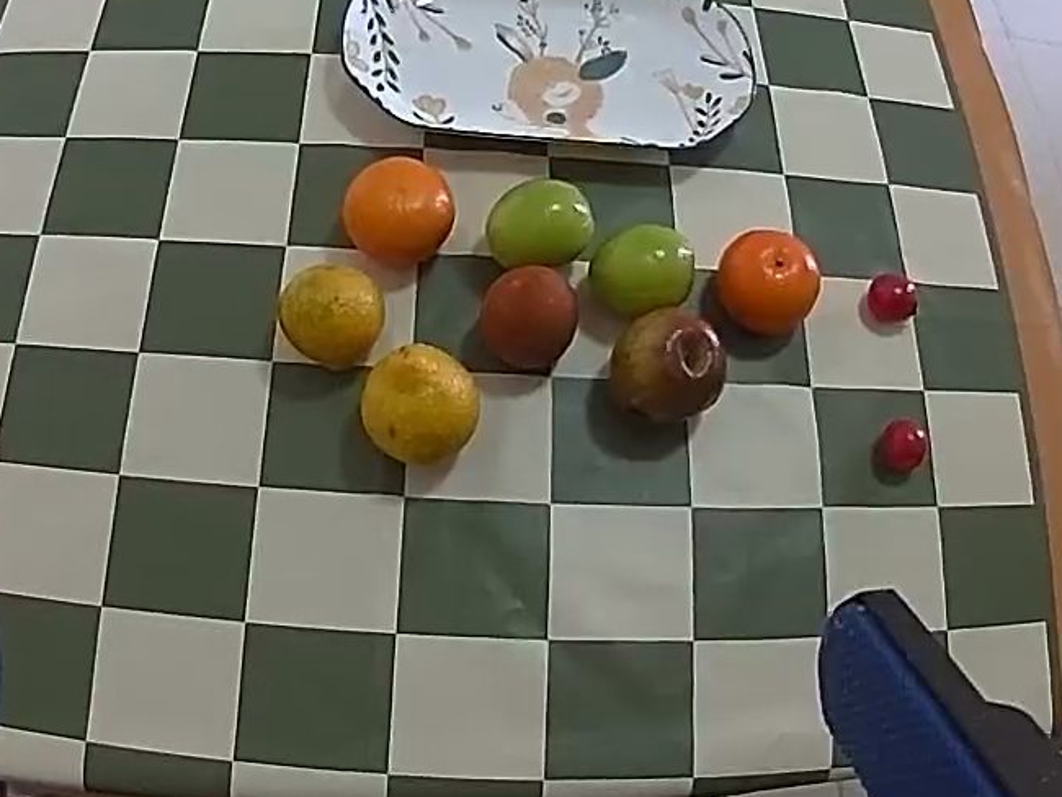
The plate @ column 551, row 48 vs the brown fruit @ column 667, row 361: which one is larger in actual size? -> The plate.
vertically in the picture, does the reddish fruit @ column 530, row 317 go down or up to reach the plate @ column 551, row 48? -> Up.
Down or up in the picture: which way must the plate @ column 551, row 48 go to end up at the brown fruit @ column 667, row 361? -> Down.
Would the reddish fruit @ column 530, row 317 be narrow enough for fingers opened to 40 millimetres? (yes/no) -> No.
